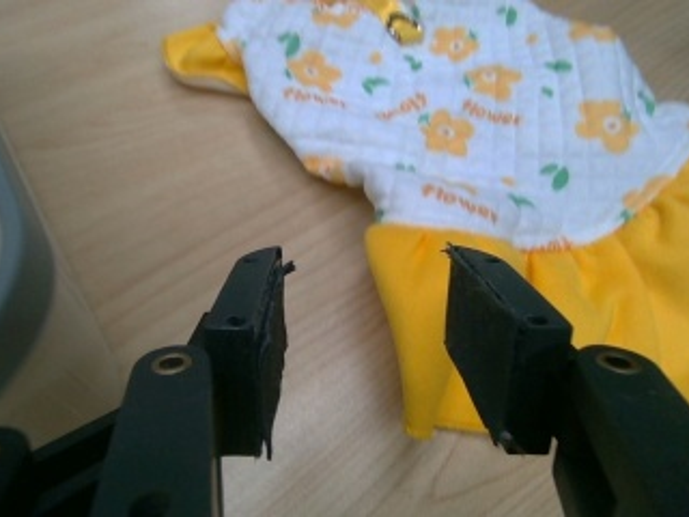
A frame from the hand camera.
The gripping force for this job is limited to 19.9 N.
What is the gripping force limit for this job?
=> The gripping force limit for this job is 19.9 N.
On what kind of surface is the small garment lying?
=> The small garment is lying on a light surface with a wood-grain appearance.
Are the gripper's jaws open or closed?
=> The gripper's jaws are open.
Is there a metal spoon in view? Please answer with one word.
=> No
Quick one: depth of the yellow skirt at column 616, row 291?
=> 193 millimetres.
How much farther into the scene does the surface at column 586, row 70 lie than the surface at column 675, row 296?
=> 51 millimetres.
